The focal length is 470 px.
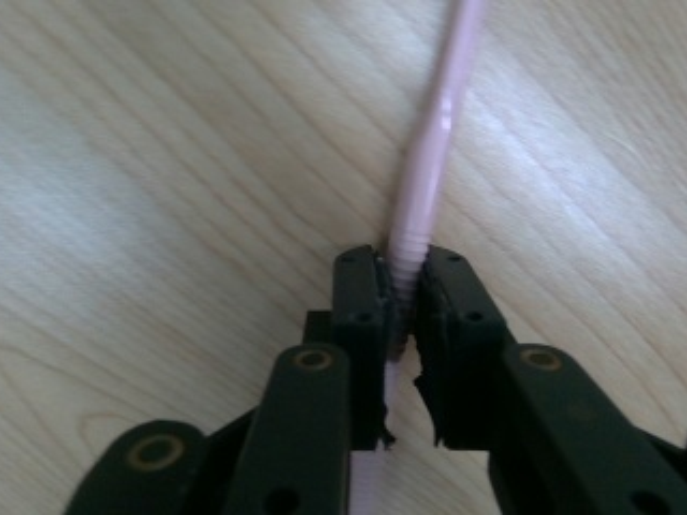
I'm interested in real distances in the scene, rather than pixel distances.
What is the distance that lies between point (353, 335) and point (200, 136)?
0.060 metres

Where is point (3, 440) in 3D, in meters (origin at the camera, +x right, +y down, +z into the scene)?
(-0.089, 0.048, 0.124)

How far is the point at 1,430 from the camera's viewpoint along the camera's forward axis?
0.404 ft

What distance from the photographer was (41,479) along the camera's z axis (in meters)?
0.126

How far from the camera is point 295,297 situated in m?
0.112

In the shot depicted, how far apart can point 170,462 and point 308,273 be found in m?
0.060

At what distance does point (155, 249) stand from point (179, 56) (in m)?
0.043

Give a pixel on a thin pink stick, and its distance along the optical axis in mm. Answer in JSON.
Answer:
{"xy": [432, 129], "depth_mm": 101}

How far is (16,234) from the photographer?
0.361 ft

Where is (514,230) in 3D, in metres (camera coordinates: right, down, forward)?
(0.039, -0.006, 0.106)

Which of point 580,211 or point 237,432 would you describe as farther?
point 580,211

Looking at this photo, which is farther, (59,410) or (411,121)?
(59,410)

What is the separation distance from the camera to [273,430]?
5.5 cm

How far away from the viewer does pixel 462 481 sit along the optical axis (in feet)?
0.404

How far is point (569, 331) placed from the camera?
0.366ft

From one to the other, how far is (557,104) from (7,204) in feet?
0.412

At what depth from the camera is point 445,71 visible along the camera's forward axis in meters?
0.098

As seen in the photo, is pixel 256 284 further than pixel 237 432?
Yes
